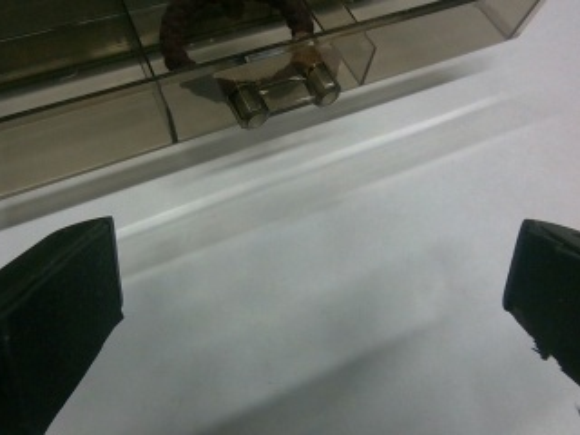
distance from the point at (183, 165) to the point at (91, 406) (cm): 9
3D dist the point at (486, 91) to the point at (180, 209) (cm): 15
the point at (367, 191) minus the point at (91, 406) depth (cm): 4
